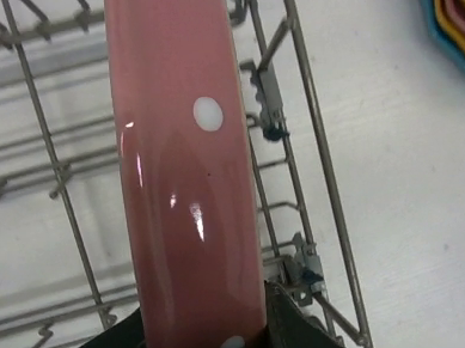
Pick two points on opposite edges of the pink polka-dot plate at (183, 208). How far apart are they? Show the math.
True size: about 2.6 cm
Edges: (128, 218), (255, 204)
Size in pixels = sqrt((255 - 128)^2 + (218 - 204)^2) = 128 px
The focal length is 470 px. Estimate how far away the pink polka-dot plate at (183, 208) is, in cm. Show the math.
Depth = focal length * true size / size in pixels = 470 * 2.6 / 128 = 9.5 cm
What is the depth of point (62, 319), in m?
0.353
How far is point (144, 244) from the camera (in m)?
0.089
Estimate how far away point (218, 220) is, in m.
0.092
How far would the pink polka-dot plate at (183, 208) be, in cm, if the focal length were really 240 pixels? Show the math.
Depth = focal length * true size / size in pixels = 240 * 2.6 / 128 = 4.9 cm
